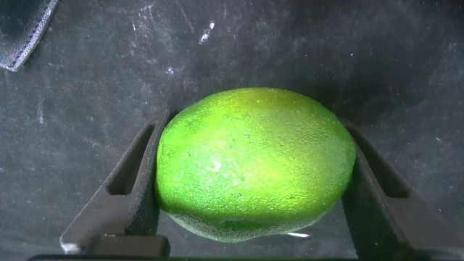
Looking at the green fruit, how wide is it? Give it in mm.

I'd put it at 73 mm.

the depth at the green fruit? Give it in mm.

It's about 74 mm away.

